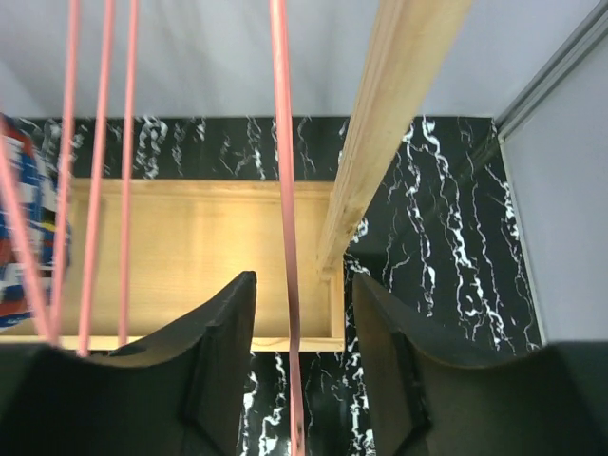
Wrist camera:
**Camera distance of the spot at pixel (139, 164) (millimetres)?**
603

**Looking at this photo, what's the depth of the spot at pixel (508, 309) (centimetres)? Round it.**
55

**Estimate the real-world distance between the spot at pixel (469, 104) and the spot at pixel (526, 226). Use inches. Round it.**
9

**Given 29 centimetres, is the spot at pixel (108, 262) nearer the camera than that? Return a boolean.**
False

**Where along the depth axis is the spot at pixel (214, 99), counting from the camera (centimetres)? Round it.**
60

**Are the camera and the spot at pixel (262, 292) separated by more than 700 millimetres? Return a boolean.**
False

